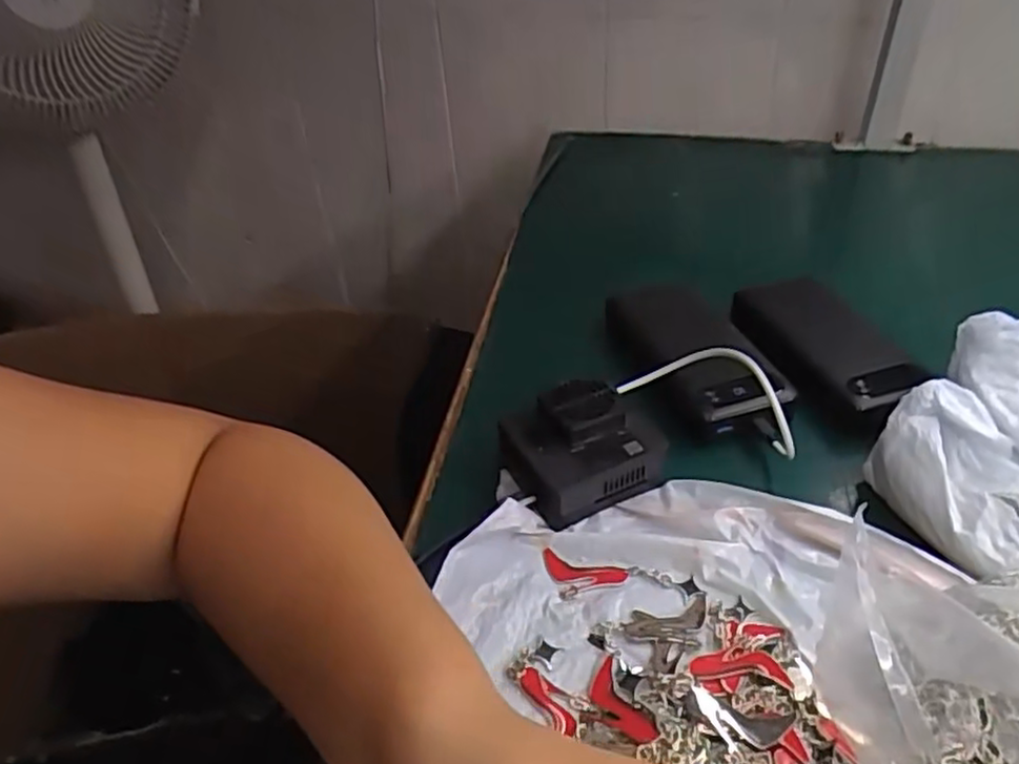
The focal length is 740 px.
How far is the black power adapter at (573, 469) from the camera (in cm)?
42.5
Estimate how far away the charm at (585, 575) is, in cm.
38.4
